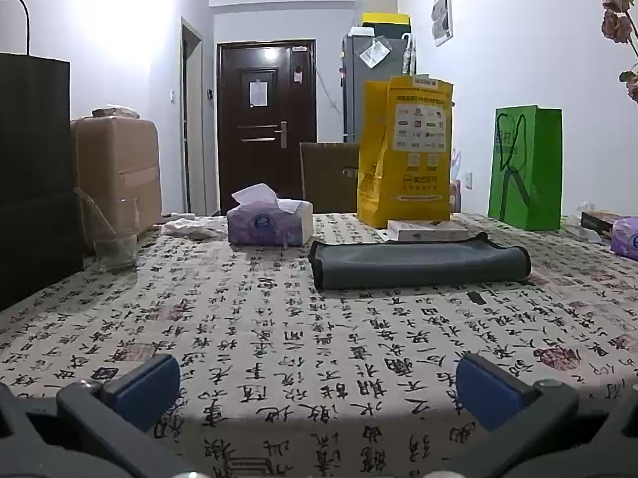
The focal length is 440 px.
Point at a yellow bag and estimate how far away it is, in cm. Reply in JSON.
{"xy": [403, 166], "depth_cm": 83.5}
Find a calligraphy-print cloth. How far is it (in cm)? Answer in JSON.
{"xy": [300, 381], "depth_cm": 32.3}
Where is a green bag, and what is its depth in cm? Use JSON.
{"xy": [526, 187], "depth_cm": 85.6}
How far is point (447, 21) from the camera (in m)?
2.330
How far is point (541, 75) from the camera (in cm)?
139.3
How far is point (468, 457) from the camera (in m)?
0.066
